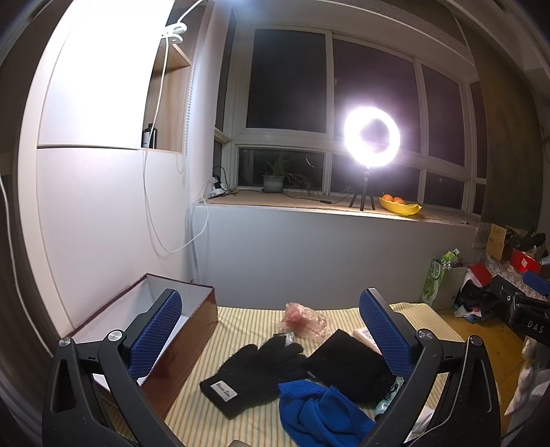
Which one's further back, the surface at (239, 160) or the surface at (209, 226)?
The surface at (239, 160).
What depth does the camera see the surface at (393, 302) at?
0.888 m.
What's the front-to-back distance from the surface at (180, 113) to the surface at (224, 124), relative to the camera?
0.691 m.
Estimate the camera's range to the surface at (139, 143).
0.415 m.
